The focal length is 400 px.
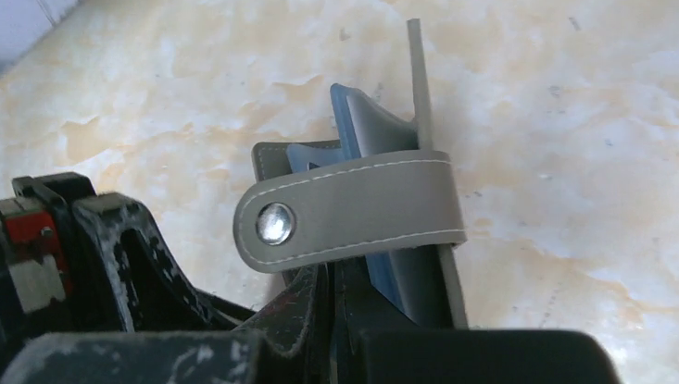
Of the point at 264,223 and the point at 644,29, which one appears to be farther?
the point at 644,29

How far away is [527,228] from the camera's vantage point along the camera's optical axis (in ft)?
0.545

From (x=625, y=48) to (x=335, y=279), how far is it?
157 mm

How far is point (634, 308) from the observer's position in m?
0.150

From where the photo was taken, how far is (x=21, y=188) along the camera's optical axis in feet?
0.378

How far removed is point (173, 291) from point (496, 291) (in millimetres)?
128

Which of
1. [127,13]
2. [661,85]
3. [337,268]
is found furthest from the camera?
[127,13]

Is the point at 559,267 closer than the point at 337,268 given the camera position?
No

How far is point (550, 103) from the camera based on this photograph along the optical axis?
171mm

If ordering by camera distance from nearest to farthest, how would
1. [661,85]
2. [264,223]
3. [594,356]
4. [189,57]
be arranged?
[594,356] < [264,223] < [661,85] < [189,57]

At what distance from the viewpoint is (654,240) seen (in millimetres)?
151

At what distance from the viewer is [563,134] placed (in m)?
0.167

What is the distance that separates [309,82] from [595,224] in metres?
0.146

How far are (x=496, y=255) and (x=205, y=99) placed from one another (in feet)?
0.570

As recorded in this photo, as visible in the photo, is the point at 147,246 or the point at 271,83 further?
the point at 271,83

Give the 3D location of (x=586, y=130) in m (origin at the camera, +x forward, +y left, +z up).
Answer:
(0.165, -0.103, 0.026)

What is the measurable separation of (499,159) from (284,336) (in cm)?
13.5

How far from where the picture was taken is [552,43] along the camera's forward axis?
174 mm

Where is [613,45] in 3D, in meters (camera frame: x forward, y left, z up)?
(0.167, -0.116, 0.062)

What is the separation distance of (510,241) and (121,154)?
0.220m

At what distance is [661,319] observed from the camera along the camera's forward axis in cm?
14.6

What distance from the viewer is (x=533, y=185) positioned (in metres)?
0.168

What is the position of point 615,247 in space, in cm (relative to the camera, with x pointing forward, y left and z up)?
(15.5, -10.9, -2.2)
